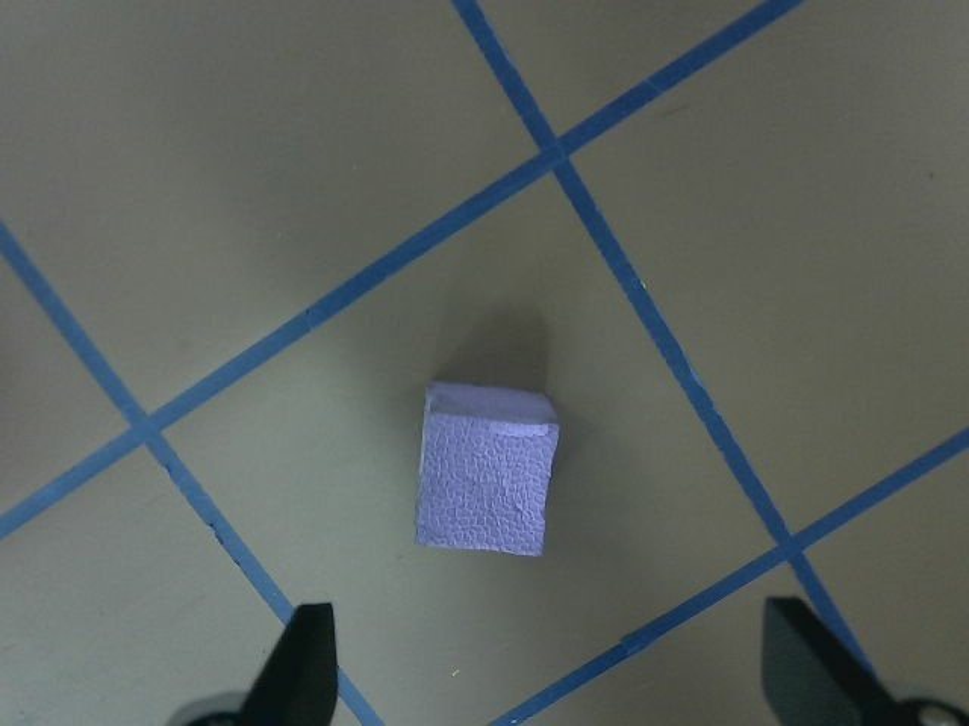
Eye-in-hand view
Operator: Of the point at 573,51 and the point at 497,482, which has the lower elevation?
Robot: the point at 573,51
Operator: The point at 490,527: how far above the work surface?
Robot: 6cm
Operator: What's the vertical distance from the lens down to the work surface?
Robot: 34cm
